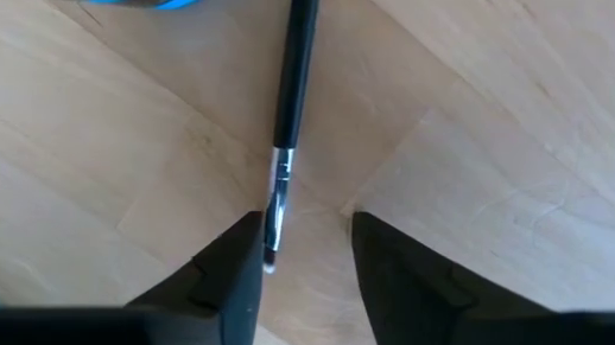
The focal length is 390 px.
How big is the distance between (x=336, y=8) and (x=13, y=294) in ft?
0.43

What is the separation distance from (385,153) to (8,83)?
0.10 metres

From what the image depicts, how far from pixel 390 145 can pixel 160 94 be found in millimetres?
58

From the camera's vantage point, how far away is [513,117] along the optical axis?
0.09 m

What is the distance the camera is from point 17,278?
4.52 inches

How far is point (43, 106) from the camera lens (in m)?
0.09

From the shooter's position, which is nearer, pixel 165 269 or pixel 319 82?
pixel 319 82

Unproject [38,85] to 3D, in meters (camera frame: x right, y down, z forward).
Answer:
(-0.068, -0.022, 0.092)

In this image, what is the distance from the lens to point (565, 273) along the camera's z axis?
0.11 meters

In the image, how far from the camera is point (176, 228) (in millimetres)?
107

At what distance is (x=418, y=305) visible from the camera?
2.96 inches

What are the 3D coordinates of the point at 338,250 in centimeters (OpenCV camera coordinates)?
(0.8, 2.2, 10.8)

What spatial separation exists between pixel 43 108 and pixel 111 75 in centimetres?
2.2

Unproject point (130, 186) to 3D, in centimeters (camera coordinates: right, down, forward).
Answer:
(-4.9, 0.4, 10.2)

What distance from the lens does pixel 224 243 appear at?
0.270 ft

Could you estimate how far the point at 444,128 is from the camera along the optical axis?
0.311 ft

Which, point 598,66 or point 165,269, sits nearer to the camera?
point 598,66

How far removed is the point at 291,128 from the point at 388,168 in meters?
0.03

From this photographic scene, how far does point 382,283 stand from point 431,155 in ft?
0.11

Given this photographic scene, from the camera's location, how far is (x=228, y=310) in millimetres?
66
